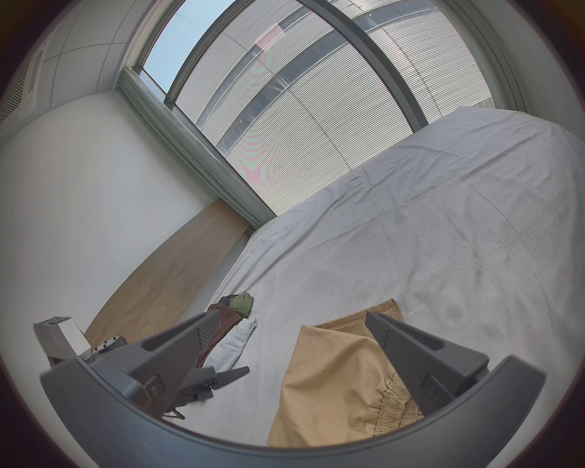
Do you think the surface at <201, 318> or the surface at <252, 325> is closer to the camera?
1: the surface at <201, 318>
2: the surface at <252, 325>
=> 1: the surface at <201, 318>
What's the camera's distance to the surface at <200, 237>?
1: 26.8 in
2: 43.6 in
=> 2: 43.6 in
How far does the camera sit from the surface at <175, 251>?
1: 14.9 in
2: 23.3 in
3: 56.8 in
4: 36.3 in
=> 4: 36.3 in
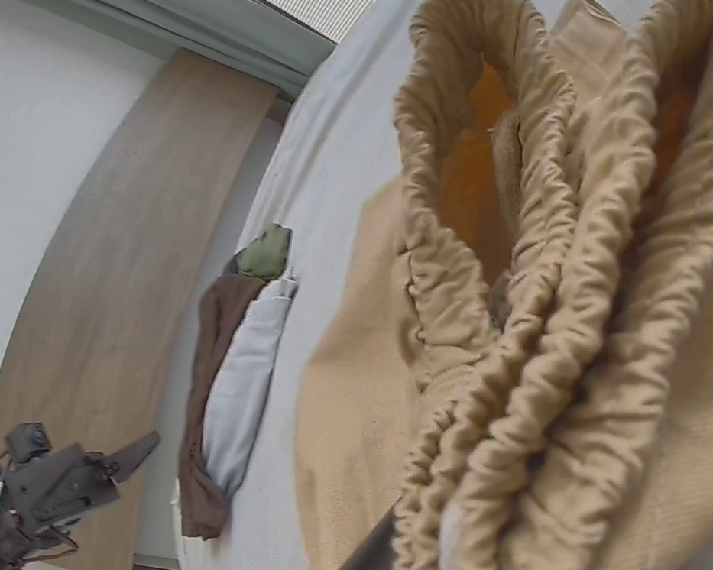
Do you think the surface at <228, 463> or the surface at <358, 1> is closer to the camera?
1: the surface at <228, 463>
2: the surface at <358, 1>
=> 1: the surface at <228, 463>
What's the camera's distance to the surface at <246, 289>?
1: 40.2 in
2: 123.4 in
3: 70.5 in
4: 23.0 in
=> 4: 23.0 in
How far does the camera sit from the surface at <214, 228>?
1: 45.1 in
2: 12.2 in
3: 23.5 in
4: 86.7 in
=> 1: 45.1 in
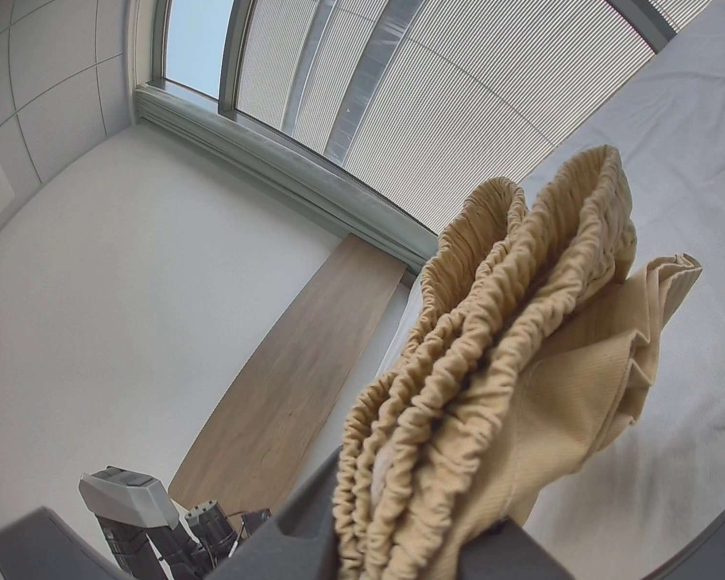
Do you think the surface at <191, 150> or the surface at <244, 240> is closer to the camera?
1: the surface at <244, 240>
2: the surface at <191, 150>
=> 1: the surface at <244, 240>
What's the camera's distance to the surface at <332, 227>?
1: 109.2 in
2: 57.8 in
3: 389.2 in
4: 206.1 in
=> 2: 57.8 in
How far does the camera sit from the surface at <293, 175>?
1: 97.3 in
2: 50.5 in
=> 2: 50.5 in
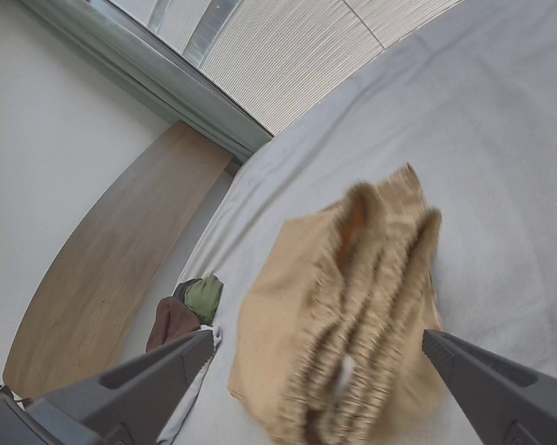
Do you think the surface at <385, 121> or the surface at <271, 293> is closer to the camera?
1: the surface at <385, 121>
2: the surface at <271, 293>
=> 2: the surface at <271, 293>
What's the camera's distance to the surface at <180, 346>?
1: 6.7 in
2: 3.0 in
=> 2: 3.0 in
How far does the camera sit from the surface at <312, 205>?
1: 14.6 in
2: 23.5 in
3: 9.1 in
=> 1: 14.6 in
